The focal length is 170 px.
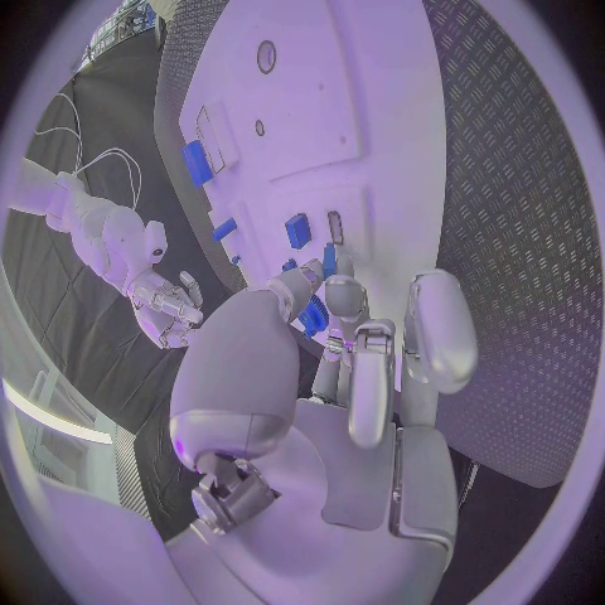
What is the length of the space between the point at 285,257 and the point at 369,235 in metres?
0.125

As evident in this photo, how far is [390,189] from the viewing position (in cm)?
9.3

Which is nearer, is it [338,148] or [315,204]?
[338,148]

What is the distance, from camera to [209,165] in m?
0.209

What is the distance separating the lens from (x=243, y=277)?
408 millimetres

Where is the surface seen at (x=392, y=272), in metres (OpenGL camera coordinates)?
(0.070, 0.020, -0.127)

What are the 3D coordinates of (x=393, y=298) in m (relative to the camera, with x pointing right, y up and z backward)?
(0.077, 0.004, -0.139)

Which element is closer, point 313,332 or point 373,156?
point 373,156

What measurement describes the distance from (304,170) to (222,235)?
16.0cm

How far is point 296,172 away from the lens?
5.12 inches

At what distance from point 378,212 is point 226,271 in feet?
1.716

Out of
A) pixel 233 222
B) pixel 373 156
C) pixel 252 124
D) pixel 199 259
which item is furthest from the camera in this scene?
pixel 199 259

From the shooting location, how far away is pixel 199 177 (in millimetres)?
212

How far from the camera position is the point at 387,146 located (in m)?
0.079

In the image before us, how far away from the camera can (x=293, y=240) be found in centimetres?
14.9

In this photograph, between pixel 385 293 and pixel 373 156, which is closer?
pixel 373 156

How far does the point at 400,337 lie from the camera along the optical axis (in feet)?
0.508

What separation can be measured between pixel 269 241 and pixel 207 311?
123.0 cm

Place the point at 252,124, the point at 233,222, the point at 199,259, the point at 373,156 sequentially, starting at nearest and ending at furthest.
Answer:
the point at 373,156 → the point at 252,124 → the point at 233,222 → the point at 199,259

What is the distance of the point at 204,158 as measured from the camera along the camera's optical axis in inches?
8.00

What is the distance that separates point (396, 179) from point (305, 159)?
0.067 m

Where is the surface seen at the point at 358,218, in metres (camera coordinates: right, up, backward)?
(0.038, 0.050, -0.115)

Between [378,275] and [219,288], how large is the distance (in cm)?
136.6
